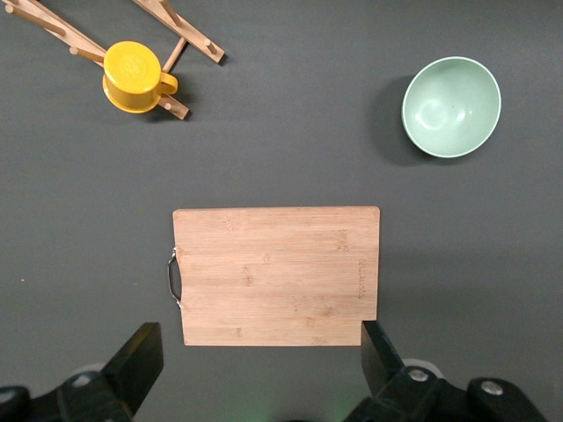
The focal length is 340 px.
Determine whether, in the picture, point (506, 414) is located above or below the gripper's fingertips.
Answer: Below
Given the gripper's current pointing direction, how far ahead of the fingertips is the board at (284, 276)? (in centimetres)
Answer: Approximately 39.4 cm
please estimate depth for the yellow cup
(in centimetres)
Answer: Approximately 42.4 cm
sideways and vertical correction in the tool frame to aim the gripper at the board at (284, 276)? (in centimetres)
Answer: Right: 1.0 cm, then down: 7.5 cm
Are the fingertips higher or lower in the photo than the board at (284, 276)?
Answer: Lower
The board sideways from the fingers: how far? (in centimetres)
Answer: Right: 1.0 cm
